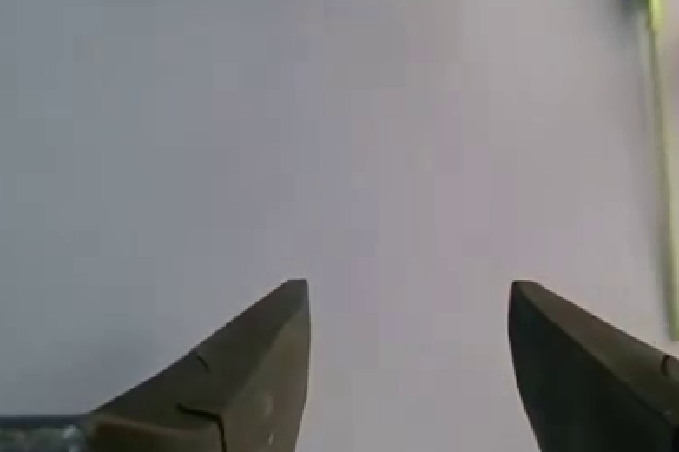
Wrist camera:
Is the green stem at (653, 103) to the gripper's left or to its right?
right
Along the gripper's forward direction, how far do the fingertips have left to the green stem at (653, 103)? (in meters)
0.239 m
